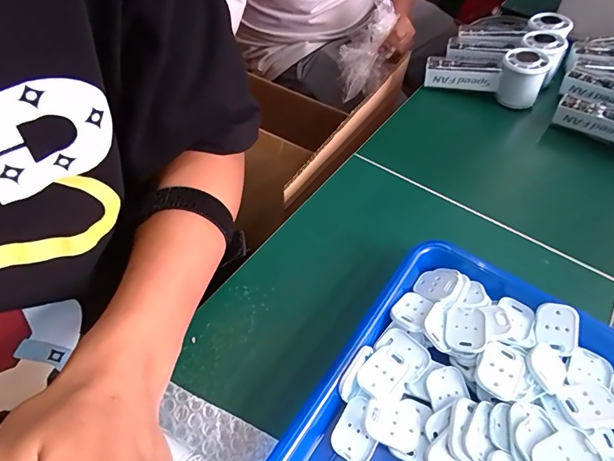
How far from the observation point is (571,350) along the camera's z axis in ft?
1.003

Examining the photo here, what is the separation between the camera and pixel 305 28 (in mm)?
803

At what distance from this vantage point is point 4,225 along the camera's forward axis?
23.1cm

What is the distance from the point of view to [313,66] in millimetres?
855

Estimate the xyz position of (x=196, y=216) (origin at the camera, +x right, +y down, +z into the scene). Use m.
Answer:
(-0.080, -0.011, 0.296)

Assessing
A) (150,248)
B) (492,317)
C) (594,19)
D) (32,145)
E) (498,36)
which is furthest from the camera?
(594,19)

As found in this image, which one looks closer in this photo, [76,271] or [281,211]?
[76,271]

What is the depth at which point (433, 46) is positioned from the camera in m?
1.039

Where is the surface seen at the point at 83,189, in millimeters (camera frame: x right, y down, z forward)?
(-134, -25, 249)

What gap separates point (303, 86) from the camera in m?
0.861

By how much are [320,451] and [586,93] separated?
521 millimetres

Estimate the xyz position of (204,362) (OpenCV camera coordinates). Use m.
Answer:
(-0.082, 0.106, 0.333)

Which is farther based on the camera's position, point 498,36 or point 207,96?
point 498,36

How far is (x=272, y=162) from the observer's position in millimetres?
520

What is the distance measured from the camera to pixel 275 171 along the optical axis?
20.34 inches

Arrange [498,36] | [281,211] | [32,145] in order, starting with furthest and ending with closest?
[498,36]
[281,211]
[32,145]

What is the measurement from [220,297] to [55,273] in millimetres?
137

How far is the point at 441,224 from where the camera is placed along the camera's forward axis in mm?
432

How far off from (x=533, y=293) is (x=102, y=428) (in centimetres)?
31.2

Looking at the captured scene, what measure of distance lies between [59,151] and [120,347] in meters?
0.111

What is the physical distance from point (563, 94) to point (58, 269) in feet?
1.965

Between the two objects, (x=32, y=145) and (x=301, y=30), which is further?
(x=301, y=30)
